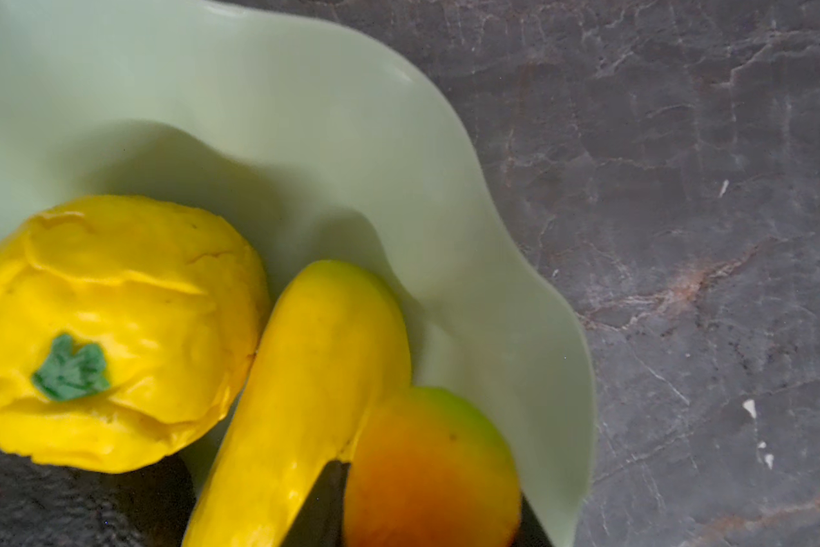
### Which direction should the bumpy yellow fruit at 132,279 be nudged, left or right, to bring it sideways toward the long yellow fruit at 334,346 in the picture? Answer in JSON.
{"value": "right"}

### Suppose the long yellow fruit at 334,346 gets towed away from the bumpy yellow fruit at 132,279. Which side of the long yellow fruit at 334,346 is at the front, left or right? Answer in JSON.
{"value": "right"}

